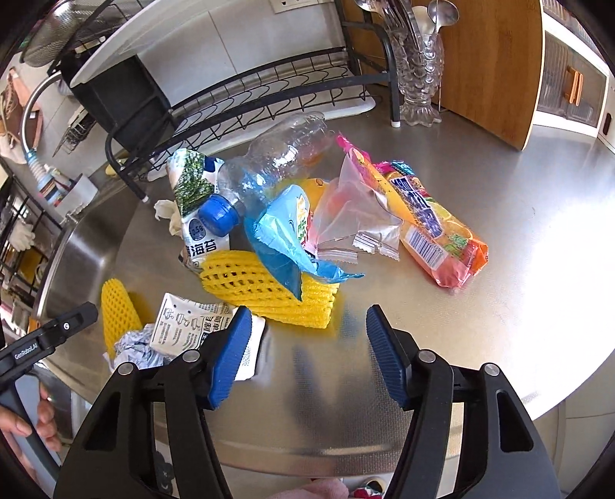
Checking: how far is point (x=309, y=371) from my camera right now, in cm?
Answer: 13.9 cm.
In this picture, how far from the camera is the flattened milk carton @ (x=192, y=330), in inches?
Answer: 6.1 in.
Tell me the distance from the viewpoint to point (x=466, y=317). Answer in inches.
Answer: 5.1 in.
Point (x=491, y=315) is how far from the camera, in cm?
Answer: 12.3 cm.
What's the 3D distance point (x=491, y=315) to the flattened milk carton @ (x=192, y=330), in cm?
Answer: 21.5 cm.
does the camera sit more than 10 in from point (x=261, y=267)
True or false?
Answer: False.
